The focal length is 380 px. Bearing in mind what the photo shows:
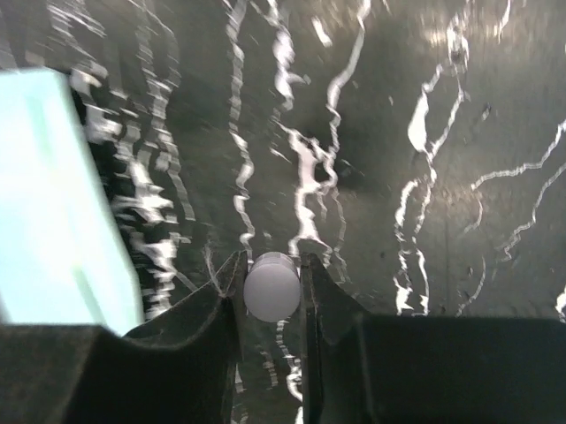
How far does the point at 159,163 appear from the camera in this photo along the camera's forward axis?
22.7 centimetres

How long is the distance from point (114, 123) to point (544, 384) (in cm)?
23.6

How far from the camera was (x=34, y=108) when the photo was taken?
0.23 meters

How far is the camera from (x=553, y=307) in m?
0.21

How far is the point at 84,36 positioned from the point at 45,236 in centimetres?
13.8

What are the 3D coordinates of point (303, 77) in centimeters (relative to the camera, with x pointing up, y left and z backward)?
(6.7, -1.0, -19.0)

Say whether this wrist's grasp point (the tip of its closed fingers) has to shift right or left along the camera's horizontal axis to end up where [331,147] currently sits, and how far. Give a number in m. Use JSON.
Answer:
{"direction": "right", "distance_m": 0.028}

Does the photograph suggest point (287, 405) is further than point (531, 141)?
Yes

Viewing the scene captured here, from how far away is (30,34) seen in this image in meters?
0.21

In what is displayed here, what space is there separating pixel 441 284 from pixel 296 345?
103mm

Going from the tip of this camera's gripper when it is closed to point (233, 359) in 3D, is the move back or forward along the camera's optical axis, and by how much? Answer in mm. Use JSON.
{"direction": "back", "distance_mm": 46}

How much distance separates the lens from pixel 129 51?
0.672 ft

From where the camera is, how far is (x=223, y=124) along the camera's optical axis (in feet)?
0.69

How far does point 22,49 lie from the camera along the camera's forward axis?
21.8 centimetres

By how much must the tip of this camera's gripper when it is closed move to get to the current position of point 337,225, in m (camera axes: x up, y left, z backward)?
(0.011, -0.034, -0.067)

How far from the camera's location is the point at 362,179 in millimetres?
203

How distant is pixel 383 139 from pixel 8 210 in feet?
0.83

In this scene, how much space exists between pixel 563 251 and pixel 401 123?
0.356 feet

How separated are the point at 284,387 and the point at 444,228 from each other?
16.3 centimetres

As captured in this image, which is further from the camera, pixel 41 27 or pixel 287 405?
pixel 287 405

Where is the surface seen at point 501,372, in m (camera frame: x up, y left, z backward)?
(-0.013, -0.018, -0.030)

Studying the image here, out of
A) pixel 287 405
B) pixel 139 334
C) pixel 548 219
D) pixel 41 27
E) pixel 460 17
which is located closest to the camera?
pixel 139 334

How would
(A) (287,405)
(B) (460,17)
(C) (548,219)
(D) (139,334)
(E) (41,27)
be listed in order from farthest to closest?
1. (A) (287,405)
2. (E) (41,27)
3. (C) (548,219)
4. (B) (460,17)
5. (D) (139,334)

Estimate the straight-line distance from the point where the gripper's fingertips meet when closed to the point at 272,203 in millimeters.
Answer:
75

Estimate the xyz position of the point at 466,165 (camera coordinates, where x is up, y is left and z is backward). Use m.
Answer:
(0.023, -0.092, -0.188)

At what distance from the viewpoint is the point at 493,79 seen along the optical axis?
17.1cm

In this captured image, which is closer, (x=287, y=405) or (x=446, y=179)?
(x=446, y=179)
